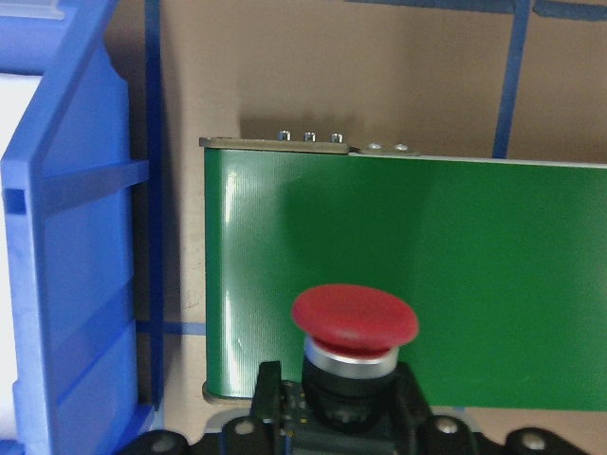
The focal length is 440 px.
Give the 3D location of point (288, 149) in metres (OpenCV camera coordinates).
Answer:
(-0.009, -0.043, 0.236)

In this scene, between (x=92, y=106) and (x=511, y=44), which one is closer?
(x=92, y=106)

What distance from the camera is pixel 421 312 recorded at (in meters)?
0.260

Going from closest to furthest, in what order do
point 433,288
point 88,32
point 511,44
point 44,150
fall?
point 44,150 → point 88,32 → point 433,288 → point 511,44

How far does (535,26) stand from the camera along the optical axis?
287 millimetres

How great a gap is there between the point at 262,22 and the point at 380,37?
0.078 metres

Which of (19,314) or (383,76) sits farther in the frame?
(383,76)

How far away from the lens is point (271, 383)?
0.138m

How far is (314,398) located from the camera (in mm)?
137

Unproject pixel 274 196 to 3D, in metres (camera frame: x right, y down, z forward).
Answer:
(-0.017, -0.018, 0.243)

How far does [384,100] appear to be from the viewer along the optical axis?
11.69 inches

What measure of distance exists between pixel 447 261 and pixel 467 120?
10.7 centimetres

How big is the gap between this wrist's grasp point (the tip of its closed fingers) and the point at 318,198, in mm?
112

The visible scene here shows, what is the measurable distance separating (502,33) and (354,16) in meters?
0.098

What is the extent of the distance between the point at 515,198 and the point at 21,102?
0.297 m

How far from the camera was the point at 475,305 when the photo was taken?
26.0cm

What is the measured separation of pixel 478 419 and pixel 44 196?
0.342 meters

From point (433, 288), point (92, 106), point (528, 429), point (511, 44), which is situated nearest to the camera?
point (528, 429)

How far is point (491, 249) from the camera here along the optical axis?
0.252 m

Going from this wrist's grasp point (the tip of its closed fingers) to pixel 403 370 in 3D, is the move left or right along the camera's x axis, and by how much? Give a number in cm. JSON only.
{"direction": "right", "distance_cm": 1.9}

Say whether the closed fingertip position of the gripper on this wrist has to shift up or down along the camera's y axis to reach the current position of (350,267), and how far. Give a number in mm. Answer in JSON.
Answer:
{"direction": "up", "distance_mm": 35}

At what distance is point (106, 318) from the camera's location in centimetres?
27.6

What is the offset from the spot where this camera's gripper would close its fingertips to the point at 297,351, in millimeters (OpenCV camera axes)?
(-18, 16, 104)

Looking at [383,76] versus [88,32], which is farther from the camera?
[383,76]

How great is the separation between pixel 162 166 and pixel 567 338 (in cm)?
28.3

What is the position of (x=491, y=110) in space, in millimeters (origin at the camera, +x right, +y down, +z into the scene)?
(126, -81, 299)

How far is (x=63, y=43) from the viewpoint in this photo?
0.207 metres
